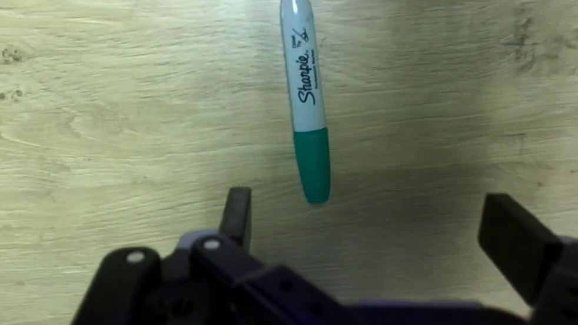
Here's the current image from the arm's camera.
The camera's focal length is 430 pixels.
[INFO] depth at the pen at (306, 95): 10.9 inches
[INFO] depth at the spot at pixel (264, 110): 11.5 inches
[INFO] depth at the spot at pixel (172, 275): 4.3 inches
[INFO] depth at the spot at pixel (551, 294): 3.6 inches
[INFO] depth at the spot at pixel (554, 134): 11.9 inches
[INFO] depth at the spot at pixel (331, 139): 11.8 inches
